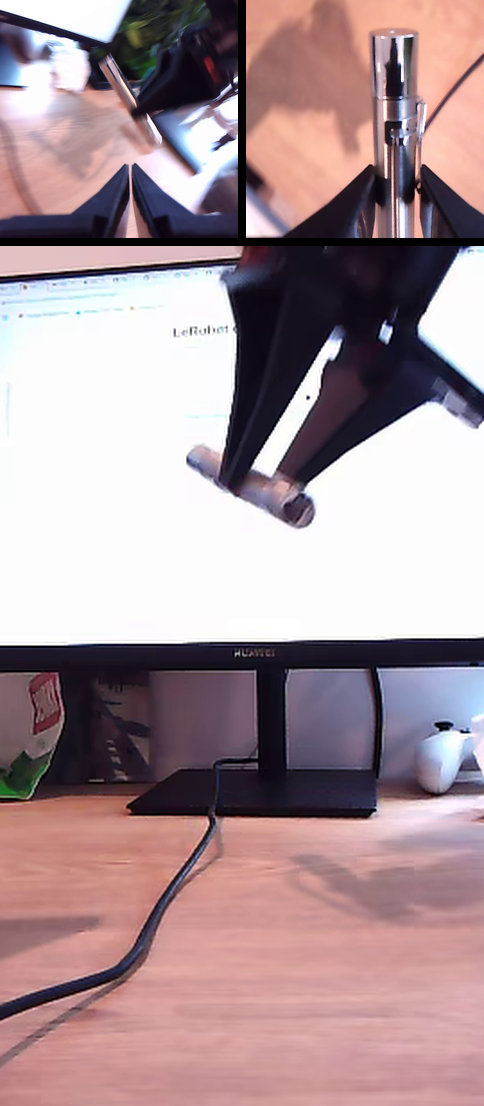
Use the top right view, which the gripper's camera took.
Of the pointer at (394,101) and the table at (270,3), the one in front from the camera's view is the pointer.
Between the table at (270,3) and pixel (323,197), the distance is 25 centimetres.
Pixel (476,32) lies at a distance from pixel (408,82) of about 22 centimetres.
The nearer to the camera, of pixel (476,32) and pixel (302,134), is pixel (476,32).
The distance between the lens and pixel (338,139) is 36 centimetres.
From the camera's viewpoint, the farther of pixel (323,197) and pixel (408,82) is pixel (323,197).
